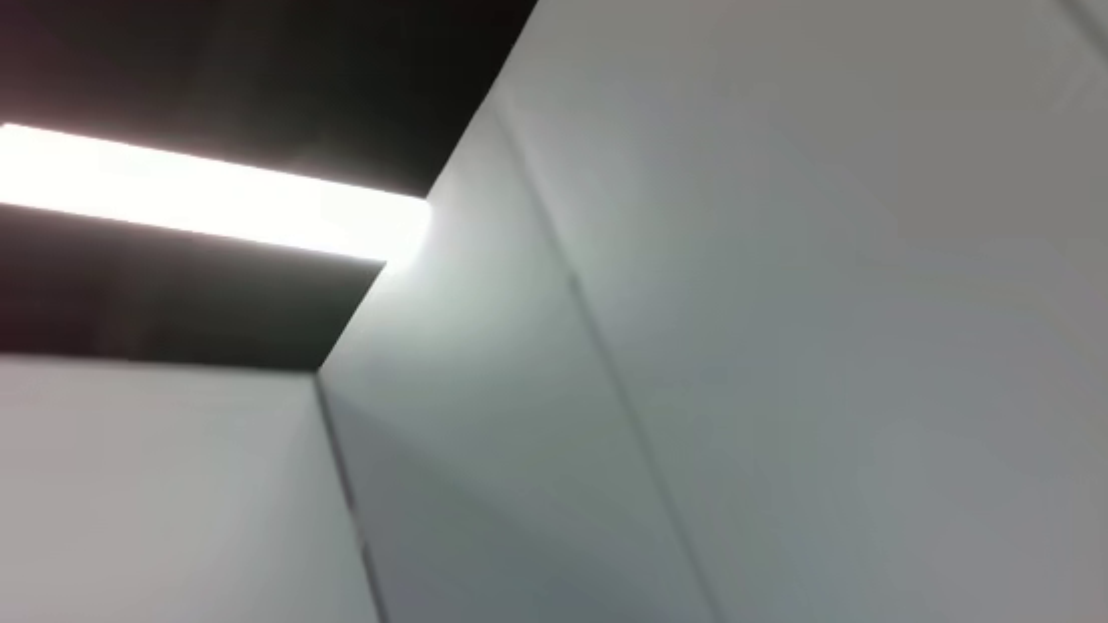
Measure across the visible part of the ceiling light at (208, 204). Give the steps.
Actual size ≈ 8.2 cm
Endpoints: (204, 233), (216, 160)
Size in the image = √((216 − 204)² + (233 − 160)²) = 74 px
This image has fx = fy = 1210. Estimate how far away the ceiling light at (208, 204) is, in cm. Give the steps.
Depth = focal length × actual size ÷ size in the image = 1210 × 8.2 ÷ 74 = 134.1 cm
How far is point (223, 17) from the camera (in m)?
2.105
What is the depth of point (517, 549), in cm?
98.0
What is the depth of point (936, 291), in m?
0.665
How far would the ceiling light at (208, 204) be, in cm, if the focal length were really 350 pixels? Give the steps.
Depth = focal length × actual size ÷ size in the image = 350 × 8.2 ÷ 74 = 38.8 cm
